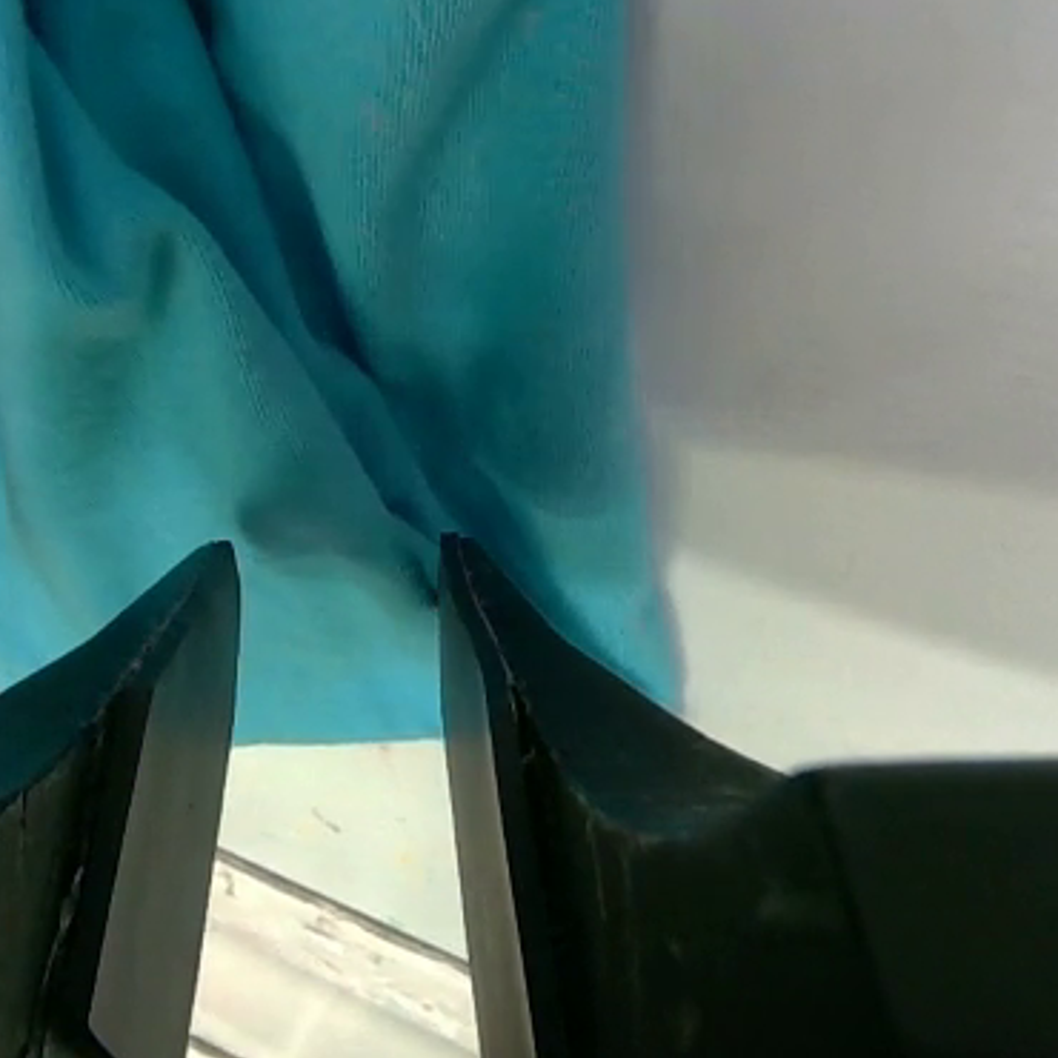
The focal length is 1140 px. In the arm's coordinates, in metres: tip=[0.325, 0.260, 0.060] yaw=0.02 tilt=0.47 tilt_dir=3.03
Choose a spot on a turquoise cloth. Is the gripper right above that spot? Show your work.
Turquoise cloth: at (90, 118)
Going straight down, the gripper lands at: (361, 522)
Offset right in the picture ≈ -0.034 m
Offset up in the picture ≈ 0.053 m
Picture right, in the arm's axes = (cos(yaw), sin(yaw)) = (cos(0.02), sin(0.02)) = (1.000, 0.020)
Picture up, in the arm's axes = (-sin(yaw), cos(yaw)) = (-0.020, 1.000)
Move = offset right * picture right + offset up * picture up = -0.034 * (1.000, 0.020) + 0.053 * (-0.020, 1.000) = (-0.035, 0.052) m
Target = tip + move = (0.325, 0.260) + (-0.035, 0.052) = (0.290, 0.312) m
Length of the move = sqrt((-0.035)^2 + 0.052^2) = 0.063 m
Lined up (within 0.02 m)? 0.063 >= 0.02, so no
